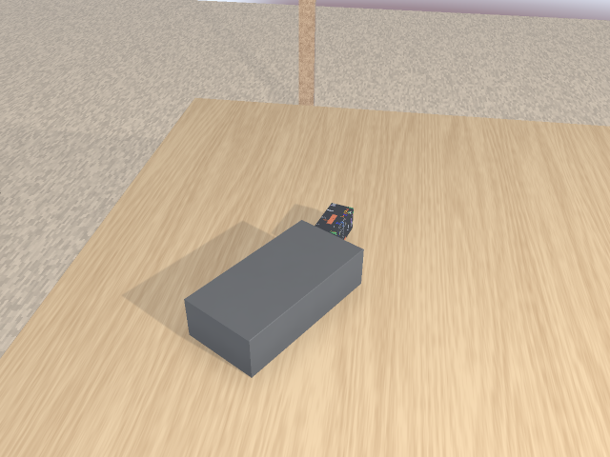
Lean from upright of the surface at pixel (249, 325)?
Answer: 90 deg
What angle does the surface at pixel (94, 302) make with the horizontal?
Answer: 0 deg
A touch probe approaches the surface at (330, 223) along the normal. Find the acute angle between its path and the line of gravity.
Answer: 0 deg
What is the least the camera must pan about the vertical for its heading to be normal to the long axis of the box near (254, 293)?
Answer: 50 deg
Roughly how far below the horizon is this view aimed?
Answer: 35 deg
